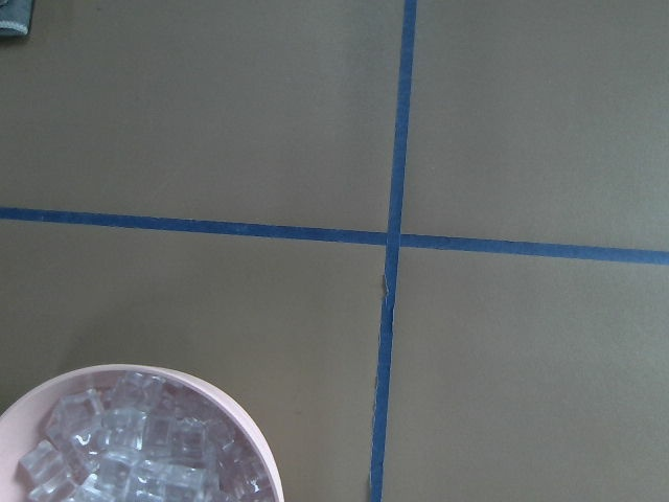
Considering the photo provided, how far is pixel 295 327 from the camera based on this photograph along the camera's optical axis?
38.0 cm

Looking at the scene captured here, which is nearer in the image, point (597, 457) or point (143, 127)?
point (597, 457)

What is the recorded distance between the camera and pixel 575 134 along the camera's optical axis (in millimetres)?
376

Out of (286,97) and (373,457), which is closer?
(373,457)

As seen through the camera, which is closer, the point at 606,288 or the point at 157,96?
the point at 606,288

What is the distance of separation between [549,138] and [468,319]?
155 millimetres

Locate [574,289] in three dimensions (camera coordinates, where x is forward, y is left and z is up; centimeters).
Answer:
(36.8, -18.2, -3.0)

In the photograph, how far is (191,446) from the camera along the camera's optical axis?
0.326 meters

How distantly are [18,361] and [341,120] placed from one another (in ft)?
1.075

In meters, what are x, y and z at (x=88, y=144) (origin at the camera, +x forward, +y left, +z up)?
(0.403, 0.207, 0.087)

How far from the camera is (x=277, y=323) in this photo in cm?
38.1

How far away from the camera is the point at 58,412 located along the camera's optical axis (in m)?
0.324

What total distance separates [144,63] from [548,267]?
14.44 inches

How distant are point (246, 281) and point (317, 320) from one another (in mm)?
65

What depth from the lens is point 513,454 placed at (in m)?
0.363

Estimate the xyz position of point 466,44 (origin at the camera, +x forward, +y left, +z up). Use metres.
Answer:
(0.388, -0.105, 0.164)

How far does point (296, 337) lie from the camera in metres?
0.379

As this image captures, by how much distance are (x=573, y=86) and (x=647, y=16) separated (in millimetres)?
82

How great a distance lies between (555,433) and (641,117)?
0.824ft

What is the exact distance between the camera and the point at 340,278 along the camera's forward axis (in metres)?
0.380

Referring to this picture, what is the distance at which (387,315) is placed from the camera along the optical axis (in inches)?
14.80
